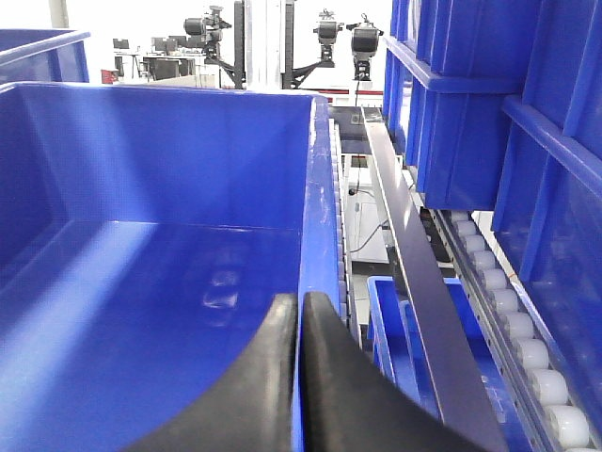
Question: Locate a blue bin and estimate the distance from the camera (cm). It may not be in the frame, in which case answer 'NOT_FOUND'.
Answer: 321,246, 23.9 cm

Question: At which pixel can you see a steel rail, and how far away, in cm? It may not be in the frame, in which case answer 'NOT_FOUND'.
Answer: 405,254, 48.8 cm

